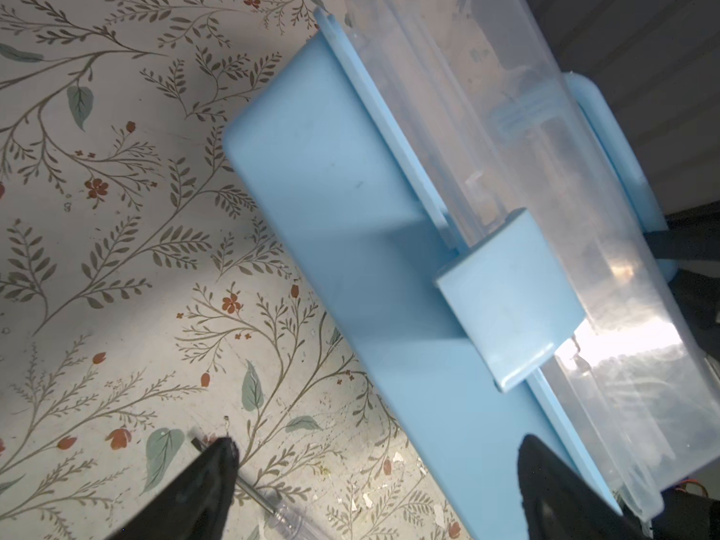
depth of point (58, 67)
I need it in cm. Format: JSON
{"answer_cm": 24.0}
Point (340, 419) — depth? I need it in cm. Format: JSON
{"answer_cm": 25.5}
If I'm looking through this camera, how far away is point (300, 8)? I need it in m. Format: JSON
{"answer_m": 0.340}
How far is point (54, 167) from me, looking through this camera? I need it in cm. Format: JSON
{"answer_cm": 22.5}
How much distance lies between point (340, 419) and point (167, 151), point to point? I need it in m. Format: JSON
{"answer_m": 0.234}
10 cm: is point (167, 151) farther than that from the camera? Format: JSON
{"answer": true}
